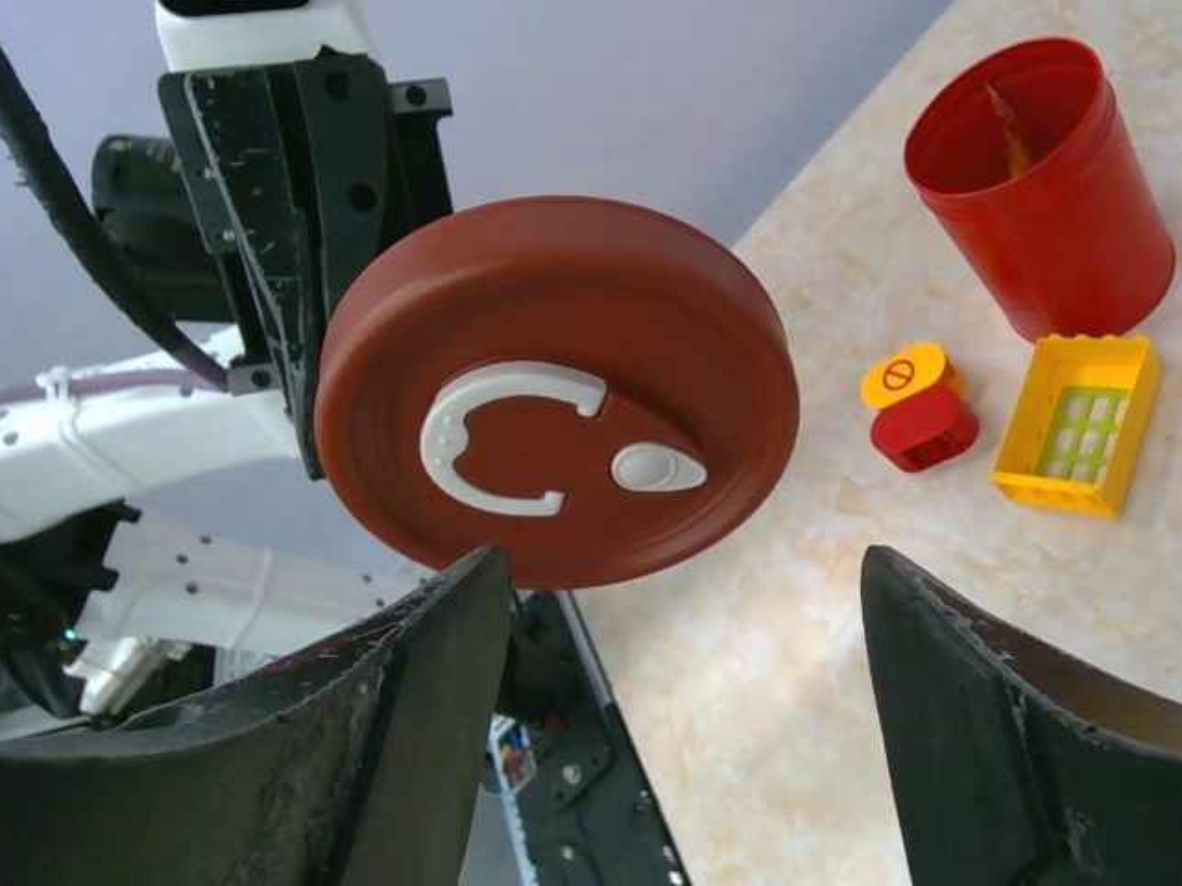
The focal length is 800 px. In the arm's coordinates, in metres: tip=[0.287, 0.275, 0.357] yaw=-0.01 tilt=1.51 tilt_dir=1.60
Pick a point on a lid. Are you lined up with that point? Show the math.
Lid: at (558, 401)
Going straight down, the gripper lands at: (1141, 835)
Gap right in the picture ≈ -0.025 m
Gap up in the picture ≈ 0.041 m
Picture right, in the arm's axes = (cos(yaw), sin(yaw)) = (cos(-0.01), sin(-0.01)) = (1.000, -0.010)
Picture up, in the arm's axes = (-sin(yaw), cos(yaw)) = (0.010, 1.000)
Move = gap right * picture right + gap up * picture up = -0.025 * (1.000, -0.010) + 0.041 * (0.010, 1.000) = (-0.025, 0.041) m
New position = tip + move = (0.287, 0.275) + (-0.025, 0.041) = (0.262, 0.316) m
Length of the move = sqrt((-0.025)^2 + 0.041^2) = 0.048 m
Lined up (within 0.02 m)? 0.048 >= 0.02, so no
